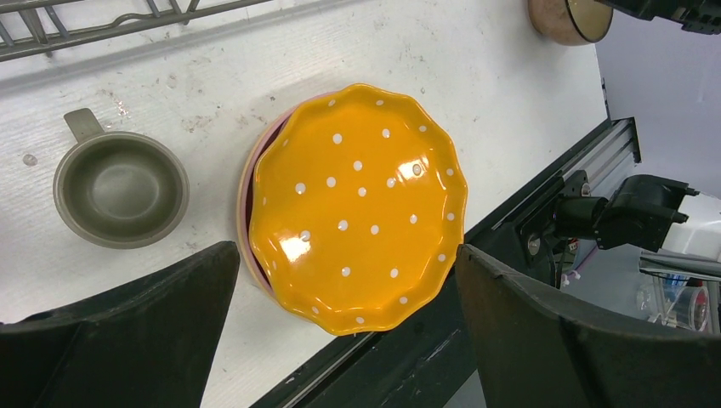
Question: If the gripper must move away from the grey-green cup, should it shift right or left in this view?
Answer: right

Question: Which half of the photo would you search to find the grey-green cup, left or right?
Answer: left

